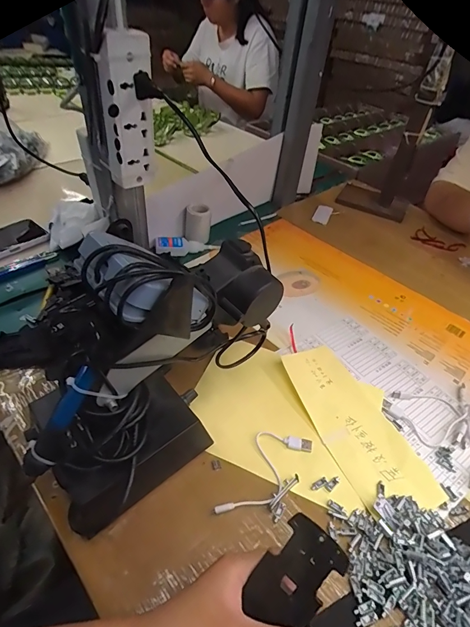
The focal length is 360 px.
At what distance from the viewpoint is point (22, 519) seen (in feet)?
2.71

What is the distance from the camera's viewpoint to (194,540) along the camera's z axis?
12.98 inches

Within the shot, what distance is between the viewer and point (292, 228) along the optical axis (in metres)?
0.75

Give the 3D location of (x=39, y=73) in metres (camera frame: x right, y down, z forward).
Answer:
(-0.740, -0.908, 1.373)

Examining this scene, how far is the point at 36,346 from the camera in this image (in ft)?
1.44

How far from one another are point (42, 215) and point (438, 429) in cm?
94.7

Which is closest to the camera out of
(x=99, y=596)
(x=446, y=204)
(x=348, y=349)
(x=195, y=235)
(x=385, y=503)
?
(x=99, y=596)

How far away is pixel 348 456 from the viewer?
0.40m

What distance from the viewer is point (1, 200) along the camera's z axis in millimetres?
759

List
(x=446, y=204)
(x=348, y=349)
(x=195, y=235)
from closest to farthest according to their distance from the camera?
(x=348, y=349) < (x=195, y=235) < (x=446, y=204)

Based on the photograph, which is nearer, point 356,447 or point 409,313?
point 356,447

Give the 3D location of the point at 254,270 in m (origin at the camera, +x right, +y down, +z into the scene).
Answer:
(0.018, -0.040, 0.333)

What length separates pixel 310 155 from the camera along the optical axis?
76.6 centimetres

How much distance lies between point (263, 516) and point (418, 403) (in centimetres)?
24.2

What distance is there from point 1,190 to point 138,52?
524 millimetres

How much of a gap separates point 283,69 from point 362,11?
2.10m

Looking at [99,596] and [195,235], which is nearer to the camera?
[99,596]

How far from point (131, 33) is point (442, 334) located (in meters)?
0.56

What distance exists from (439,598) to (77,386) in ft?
1.14

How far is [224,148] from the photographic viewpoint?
1.21m

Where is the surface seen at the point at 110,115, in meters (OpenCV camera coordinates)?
(-0.143, -0.226, 0.415)

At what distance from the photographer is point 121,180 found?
460 mm

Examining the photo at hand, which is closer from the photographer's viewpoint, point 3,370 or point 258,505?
point 258,505
